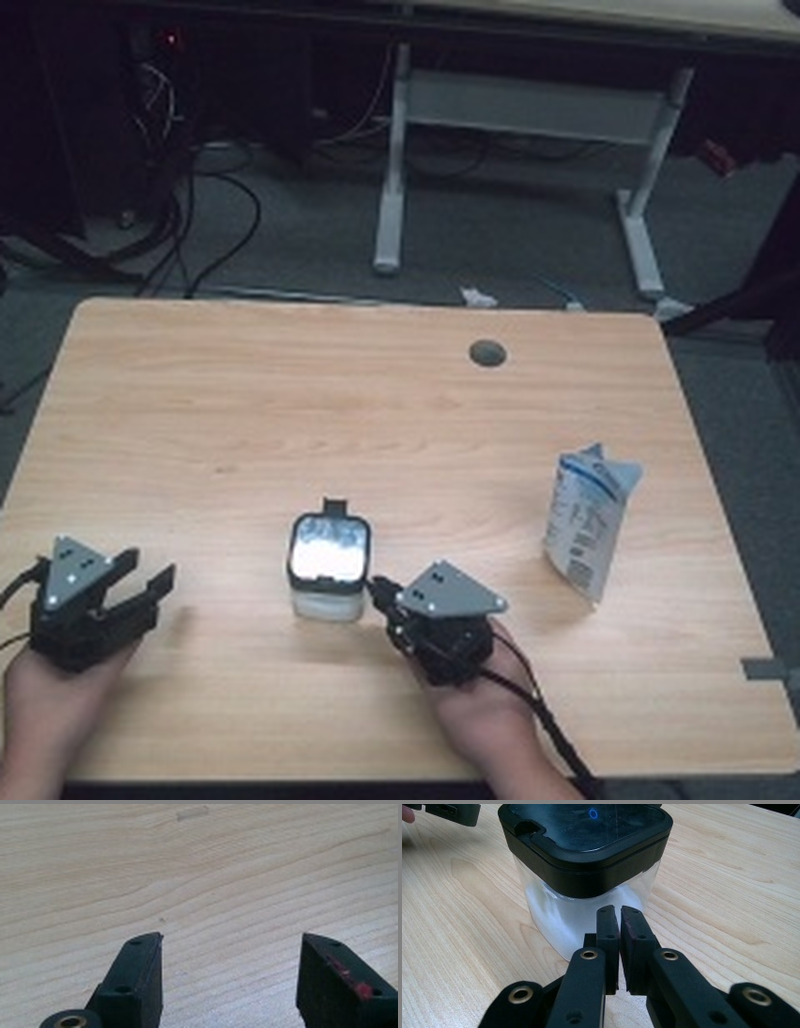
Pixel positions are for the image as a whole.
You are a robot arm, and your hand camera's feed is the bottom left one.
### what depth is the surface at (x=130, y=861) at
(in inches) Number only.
7.7

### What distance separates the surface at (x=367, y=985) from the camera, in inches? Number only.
2.9

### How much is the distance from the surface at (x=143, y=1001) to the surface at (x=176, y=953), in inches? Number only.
3.2

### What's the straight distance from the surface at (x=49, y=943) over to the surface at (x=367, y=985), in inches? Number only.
5.1

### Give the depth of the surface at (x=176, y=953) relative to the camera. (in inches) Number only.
6.1

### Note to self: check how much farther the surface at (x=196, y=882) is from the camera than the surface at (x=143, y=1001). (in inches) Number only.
4.5

